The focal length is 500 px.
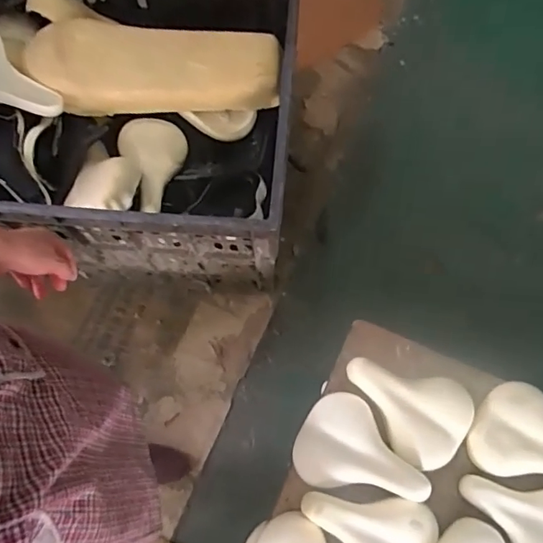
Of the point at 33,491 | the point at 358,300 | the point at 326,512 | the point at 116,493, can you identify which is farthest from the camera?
the point at 358,300

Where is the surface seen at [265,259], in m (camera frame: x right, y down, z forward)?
(-0.010, -0.020, 1.065)

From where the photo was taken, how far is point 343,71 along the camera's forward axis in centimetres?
147.7

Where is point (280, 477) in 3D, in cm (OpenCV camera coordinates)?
(2.2, 48.4, 110.6)

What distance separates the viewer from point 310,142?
1.443 m

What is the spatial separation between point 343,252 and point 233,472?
66.5cm

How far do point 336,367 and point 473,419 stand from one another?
0.267 m

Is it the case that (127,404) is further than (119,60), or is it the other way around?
(119,60)

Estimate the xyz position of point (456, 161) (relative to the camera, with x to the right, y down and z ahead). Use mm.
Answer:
(521, -298, 1424)

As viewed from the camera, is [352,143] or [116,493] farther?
[352,143]

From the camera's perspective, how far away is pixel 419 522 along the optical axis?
2.620ft

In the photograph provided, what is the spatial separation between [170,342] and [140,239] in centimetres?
35.4

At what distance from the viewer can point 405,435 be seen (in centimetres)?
83.3

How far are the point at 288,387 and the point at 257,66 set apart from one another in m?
0.730

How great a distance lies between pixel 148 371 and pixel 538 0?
5.192 ft

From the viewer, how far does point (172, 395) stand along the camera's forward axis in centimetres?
121.5

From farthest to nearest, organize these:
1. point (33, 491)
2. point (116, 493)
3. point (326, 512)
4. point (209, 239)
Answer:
point (209, 239) → point (326, 512) → point (116, 493) → point (33, 491)

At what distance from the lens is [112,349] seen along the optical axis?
1264 millimetres

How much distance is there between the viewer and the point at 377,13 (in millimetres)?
1453

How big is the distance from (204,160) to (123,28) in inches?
11.22

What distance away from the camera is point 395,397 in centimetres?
85.6

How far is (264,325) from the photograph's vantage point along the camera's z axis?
1295mm

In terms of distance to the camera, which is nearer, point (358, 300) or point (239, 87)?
point (239, 87)
